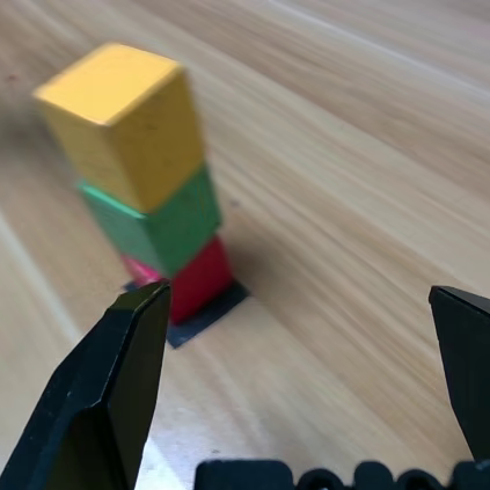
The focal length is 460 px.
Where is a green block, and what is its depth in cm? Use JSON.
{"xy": [167, 238], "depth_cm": 19.0}
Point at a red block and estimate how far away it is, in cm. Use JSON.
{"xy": [205, 277], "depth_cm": 22.8}
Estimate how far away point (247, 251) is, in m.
0.260
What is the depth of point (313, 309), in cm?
23.0
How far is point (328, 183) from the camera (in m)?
0.284
